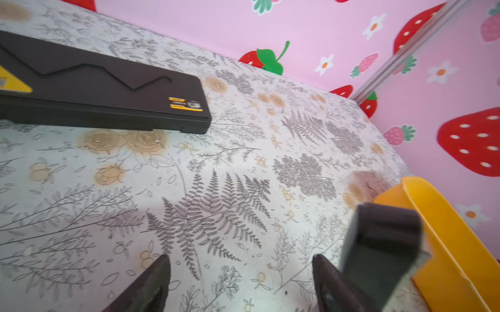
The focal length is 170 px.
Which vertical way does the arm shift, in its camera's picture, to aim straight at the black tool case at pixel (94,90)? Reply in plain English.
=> The gripper, to aim squarely at the black tool case at pixel (94,90), must move in the image up.
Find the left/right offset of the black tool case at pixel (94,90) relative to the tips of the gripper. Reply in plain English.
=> The TCP must translate sideways to align with the black tool case at pixel (94,90), by 148 mm left.
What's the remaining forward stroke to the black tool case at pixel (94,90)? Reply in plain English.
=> The along-axis distance from the fingertips to the black tool case at pixel (94,90) works out to 130 mm.
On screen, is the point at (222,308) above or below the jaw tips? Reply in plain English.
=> The point at (222,308) appears below the jaw tips in the 2D image.
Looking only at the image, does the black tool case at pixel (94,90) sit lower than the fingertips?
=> No.
